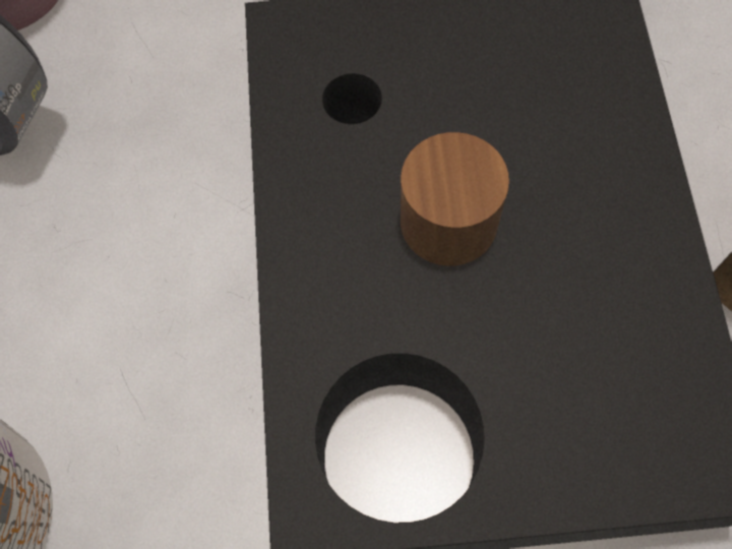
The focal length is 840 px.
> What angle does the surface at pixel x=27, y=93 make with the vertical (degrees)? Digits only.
5
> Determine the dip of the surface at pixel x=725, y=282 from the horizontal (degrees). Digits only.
90
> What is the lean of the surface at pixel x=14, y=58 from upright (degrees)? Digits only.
16
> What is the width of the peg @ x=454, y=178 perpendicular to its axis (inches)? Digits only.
1.3
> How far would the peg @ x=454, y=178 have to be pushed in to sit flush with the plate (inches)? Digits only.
1.2
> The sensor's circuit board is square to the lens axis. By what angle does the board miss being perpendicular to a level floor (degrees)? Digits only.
68
